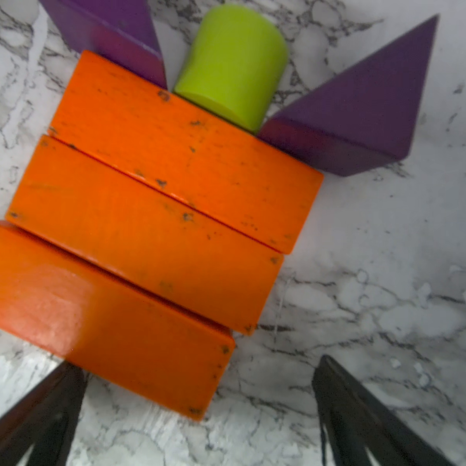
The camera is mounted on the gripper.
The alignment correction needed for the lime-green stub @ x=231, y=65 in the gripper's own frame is 0.01 metres to the right and 0.09 metres up.
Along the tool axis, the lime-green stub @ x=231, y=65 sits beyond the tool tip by 0.03 metres.
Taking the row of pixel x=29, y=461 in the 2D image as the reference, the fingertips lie above it.
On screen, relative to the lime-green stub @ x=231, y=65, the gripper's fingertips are lower.
